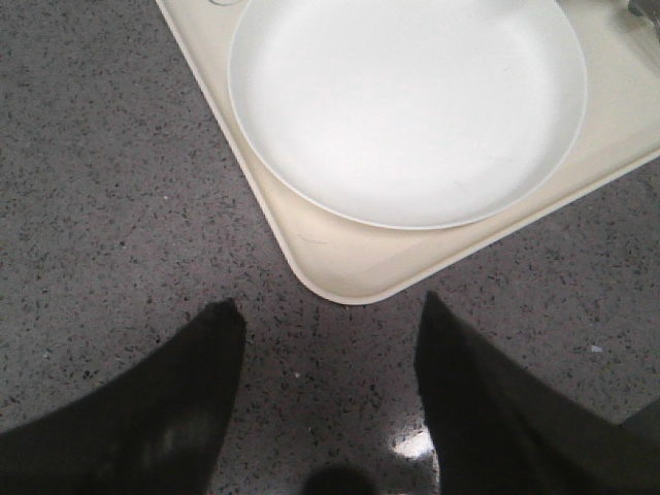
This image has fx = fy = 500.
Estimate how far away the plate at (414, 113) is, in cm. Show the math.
True span ≈ 17.6 cm
Edges: (235, 114), (584, 114)
Span in the image = 584 - 235 = 349 px
Distance from the camera = focal length × true span / span in the image = 500 × 17.6 / 349 = 25.2 cm
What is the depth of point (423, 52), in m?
0.289
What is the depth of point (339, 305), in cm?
23.8
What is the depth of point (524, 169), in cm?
25.8
